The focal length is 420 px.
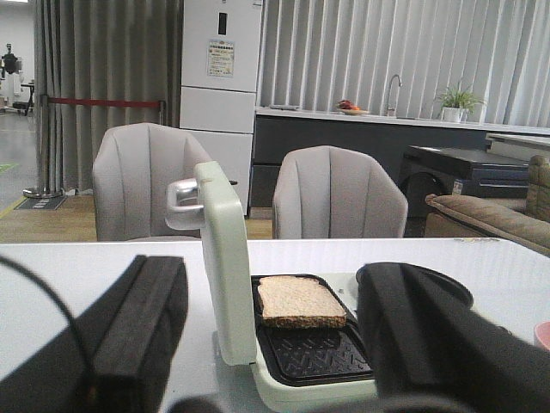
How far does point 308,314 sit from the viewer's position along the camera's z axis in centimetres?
53.0

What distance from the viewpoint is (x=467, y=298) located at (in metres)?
0.608

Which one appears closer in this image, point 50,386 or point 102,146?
point 50,386

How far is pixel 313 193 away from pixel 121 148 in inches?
30.39

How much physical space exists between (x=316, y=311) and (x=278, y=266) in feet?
1.019

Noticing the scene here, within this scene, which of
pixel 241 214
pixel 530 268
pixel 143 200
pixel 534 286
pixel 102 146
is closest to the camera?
pixel 241 214

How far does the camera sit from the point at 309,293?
0.593 metres

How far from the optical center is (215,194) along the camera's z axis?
1.336 ft

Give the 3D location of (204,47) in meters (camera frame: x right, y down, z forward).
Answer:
(-0.538, -1.047, 3.180)

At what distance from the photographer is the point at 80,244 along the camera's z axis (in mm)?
866

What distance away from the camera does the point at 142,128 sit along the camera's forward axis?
1746 millimetres

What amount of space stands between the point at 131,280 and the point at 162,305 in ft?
0.043

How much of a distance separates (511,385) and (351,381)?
0.408 meters

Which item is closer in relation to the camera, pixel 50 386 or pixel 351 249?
pixel 50 386

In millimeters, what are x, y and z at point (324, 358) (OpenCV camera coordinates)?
(54, 191, 474)

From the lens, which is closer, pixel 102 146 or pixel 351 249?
pixel 351 249

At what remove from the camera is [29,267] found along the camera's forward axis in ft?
2.447

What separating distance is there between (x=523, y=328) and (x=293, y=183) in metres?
0.860

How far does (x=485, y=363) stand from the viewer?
0.069 meters

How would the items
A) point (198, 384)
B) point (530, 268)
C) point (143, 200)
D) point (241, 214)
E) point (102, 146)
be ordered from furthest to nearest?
point (143, 200) → point (102, 146) → point (530, 268) → point (198, 384) → point (241, 214)

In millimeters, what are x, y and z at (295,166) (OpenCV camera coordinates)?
(68, -73, 1467)

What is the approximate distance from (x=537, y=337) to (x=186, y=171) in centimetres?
141.6

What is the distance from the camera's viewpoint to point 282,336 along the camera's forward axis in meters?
0.508
